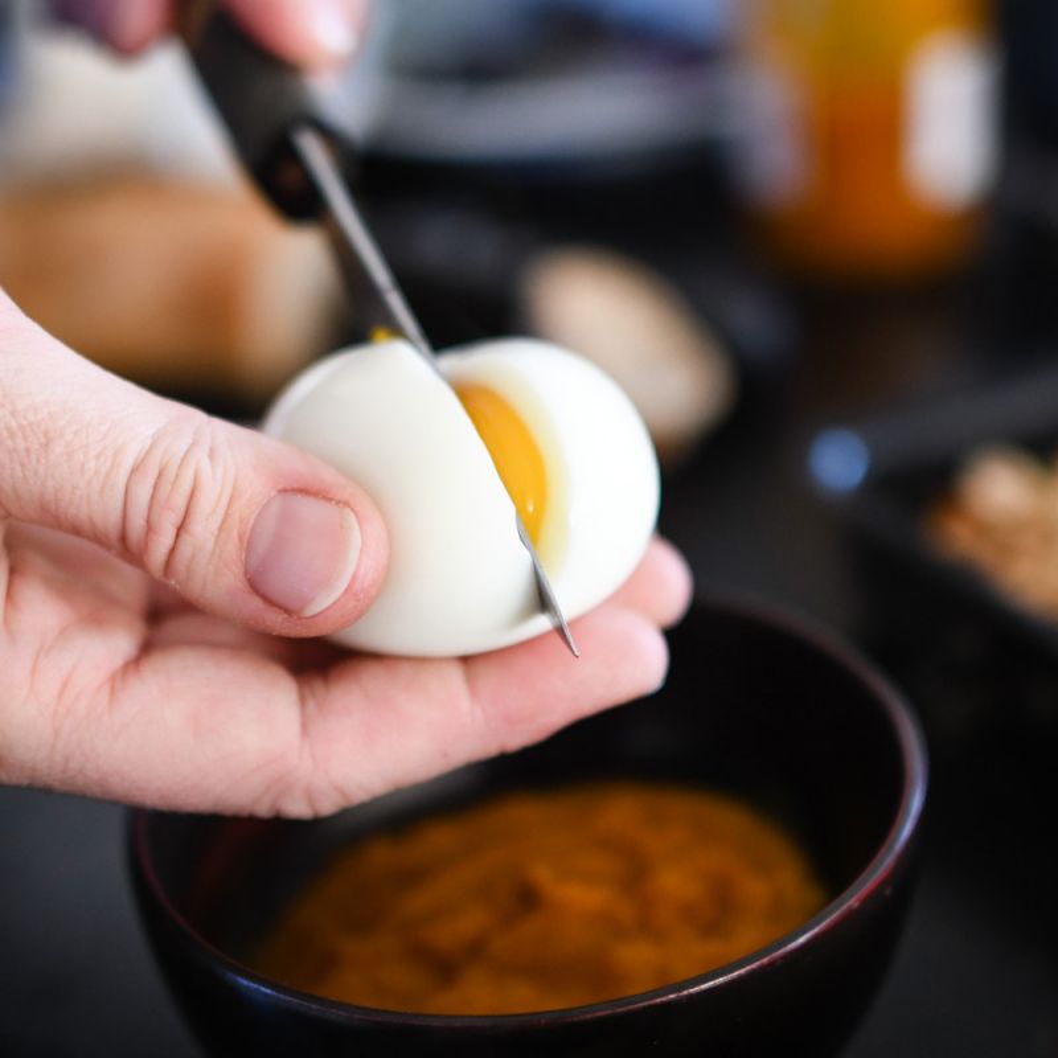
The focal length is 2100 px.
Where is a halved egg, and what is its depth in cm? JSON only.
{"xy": [479, 484], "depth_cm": 29.4}
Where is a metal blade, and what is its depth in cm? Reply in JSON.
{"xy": [394, 307], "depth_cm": 31.9}
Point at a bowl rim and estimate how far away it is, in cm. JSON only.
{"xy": [677, 989], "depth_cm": 26.2}
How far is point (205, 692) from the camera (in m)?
0.29
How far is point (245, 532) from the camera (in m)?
0.28
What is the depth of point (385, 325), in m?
0.32
